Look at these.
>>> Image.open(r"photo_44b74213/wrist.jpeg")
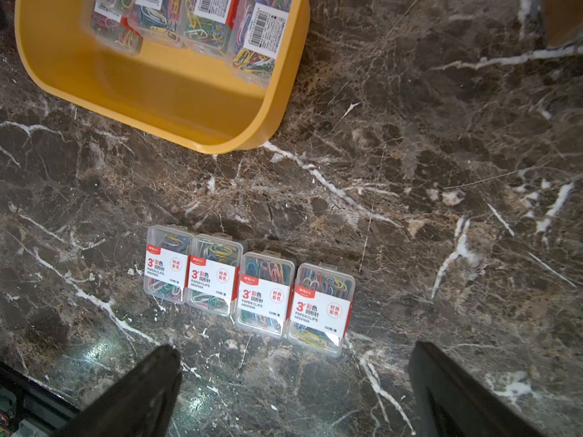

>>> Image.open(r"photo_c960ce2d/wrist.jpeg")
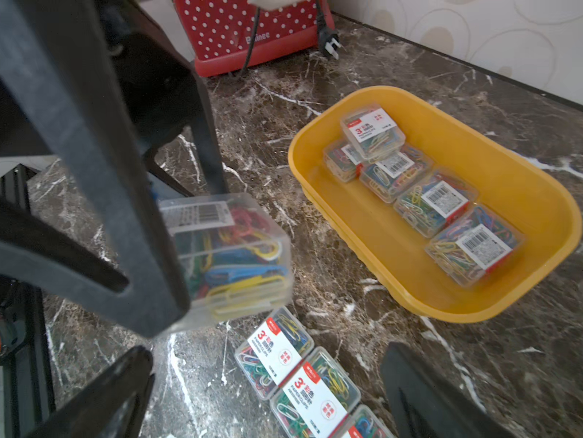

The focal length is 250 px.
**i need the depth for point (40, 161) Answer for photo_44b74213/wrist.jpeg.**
about 31.3 cm

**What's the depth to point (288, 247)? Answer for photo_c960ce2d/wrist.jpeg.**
about 8.5 cm

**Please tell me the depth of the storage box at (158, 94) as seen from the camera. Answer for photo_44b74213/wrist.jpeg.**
about 25.5 cm

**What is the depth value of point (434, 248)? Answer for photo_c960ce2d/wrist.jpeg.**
about 26.6 cm

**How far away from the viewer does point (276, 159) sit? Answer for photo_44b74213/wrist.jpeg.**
about 23.5 cm

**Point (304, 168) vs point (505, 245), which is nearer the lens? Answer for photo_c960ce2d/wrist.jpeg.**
point (505, 245)

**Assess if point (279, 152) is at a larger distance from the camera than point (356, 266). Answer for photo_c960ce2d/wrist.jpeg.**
yes

